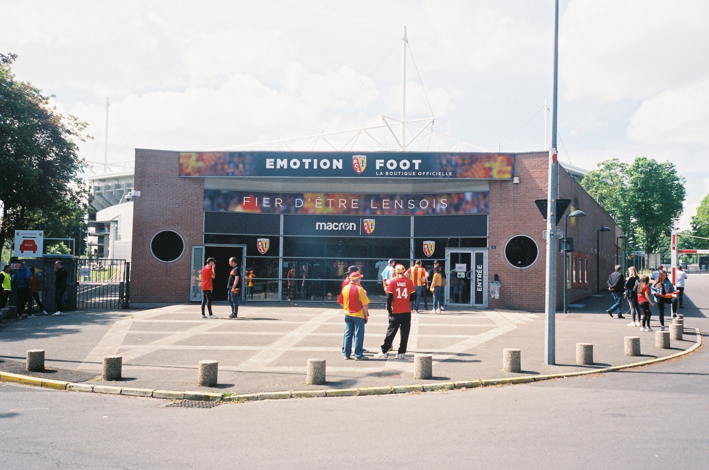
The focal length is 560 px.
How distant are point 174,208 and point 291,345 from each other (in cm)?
1220

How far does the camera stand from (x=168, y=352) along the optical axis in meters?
11.6

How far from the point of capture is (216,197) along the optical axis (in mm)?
22969

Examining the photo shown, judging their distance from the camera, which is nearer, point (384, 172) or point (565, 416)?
point (565, 416)

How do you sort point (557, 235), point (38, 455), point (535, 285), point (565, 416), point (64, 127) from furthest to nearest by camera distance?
1. point (64, 127)
2. point (535, 285)
3. point (557, 235)
4. point (565, 416)
5. point (38, 455)

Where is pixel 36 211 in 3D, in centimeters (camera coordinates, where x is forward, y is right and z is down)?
(3128, -1793, -135)

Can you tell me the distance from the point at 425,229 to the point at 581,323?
765cm

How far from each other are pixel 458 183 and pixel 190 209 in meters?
11.0

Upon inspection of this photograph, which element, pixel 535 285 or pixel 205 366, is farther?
pixel 535 285

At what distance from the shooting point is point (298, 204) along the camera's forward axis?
77.0 feet

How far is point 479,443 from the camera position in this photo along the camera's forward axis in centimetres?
576

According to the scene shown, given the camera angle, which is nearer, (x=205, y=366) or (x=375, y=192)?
(x=205, y=366)

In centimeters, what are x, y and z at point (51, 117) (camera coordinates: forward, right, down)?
(2783, -1521, -589)

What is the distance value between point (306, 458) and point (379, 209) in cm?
1851

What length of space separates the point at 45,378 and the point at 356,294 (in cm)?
544

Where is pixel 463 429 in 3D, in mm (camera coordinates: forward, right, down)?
(6332, 1241, 2216)

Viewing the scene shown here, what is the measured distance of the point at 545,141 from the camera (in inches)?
1945

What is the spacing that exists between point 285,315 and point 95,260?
7.70 m

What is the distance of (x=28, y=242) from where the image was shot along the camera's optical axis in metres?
20.8

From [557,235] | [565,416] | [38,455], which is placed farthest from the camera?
[557,235]

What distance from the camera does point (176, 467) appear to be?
503cm

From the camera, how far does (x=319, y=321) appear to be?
17.1 meters

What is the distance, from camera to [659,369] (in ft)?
33.7
